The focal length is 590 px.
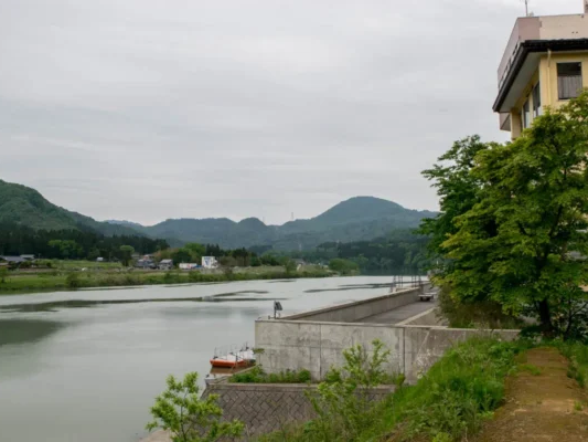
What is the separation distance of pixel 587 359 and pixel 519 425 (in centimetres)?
442

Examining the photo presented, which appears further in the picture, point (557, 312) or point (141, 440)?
point (141, 440)

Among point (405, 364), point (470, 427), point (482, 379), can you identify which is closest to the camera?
point (470, 427)

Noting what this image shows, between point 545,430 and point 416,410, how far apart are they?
157cm

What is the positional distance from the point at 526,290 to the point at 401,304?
85.5 ft

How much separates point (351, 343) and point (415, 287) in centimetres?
3001

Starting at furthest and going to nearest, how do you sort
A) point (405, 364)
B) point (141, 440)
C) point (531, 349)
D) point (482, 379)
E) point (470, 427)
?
point (141, 440) > point (405, 364) > point (531, 349) > point (482, 379) > point (470, 427)

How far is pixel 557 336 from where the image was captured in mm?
12947

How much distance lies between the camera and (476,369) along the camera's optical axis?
8.92 m

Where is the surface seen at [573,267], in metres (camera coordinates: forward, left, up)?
(11.91, -5.59, -0.94)

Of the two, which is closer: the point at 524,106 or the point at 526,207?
the point at 526,207

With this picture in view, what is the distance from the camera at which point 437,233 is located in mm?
21701

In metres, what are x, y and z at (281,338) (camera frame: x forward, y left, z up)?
(18.40, 0.38, -3.65)

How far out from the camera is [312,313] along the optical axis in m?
21.1

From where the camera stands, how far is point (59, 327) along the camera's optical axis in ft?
178

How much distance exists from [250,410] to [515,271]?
901 cm

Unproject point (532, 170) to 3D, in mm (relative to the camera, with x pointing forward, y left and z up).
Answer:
(12550, -5033, 1060)

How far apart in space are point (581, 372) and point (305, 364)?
1015cm

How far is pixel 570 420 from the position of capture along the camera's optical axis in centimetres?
681

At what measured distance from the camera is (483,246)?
12737mm

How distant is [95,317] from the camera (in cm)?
6357

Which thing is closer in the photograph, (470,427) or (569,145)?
(470,427)

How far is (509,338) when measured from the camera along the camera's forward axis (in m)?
14.8
